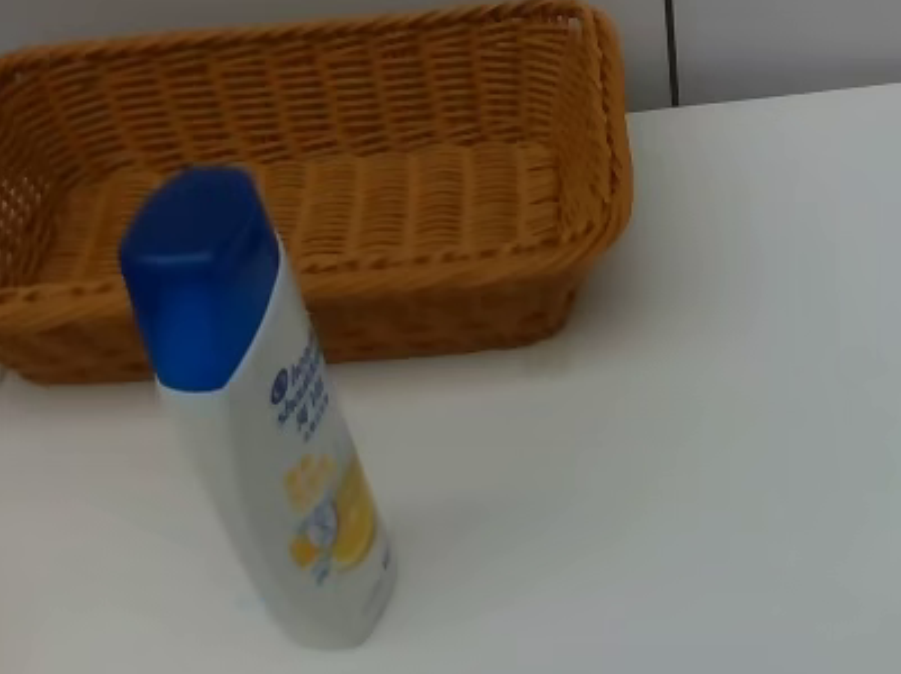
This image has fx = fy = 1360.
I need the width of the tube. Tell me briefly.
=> The width across the tube works out to 0.046 metres.
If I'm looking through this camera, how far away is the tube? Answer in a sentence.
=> The picture puts the tube at a depth of 0.388 metres.
